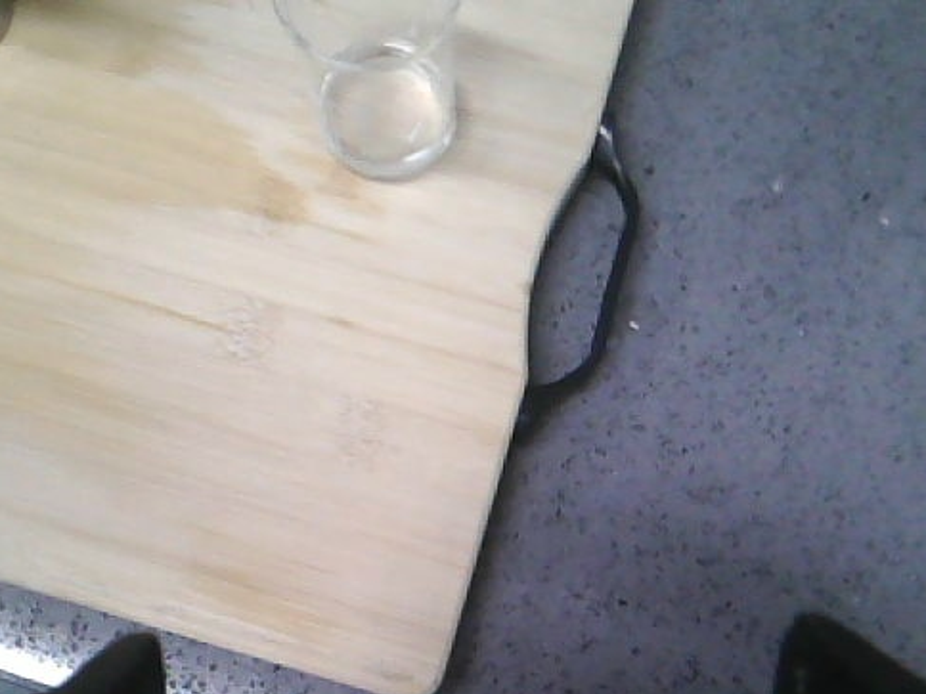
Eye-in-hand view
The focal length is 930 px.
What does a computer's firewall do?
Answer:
Filters network traffic
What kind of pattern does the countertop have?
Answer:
Small dark and light speckles
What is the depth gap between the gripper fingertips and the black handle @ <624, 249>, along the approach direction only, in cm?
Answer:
20.6 centimetres
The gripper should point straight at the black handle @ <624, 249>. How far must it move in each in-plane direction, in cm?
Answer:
right 4.9 centimetres, up 2.2 centimetres
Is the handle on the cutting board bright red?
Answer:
No, the handle on the board is black.
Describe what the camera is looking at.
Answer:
A pale wooden board with a dark handle on one side lies on a speckled grey-blue surface. A clear glass stands on the board near the top of the view, beside a damp-looking patch. Dark, blurry shapes, probably the gripper's fingers, show at the bottom corners.
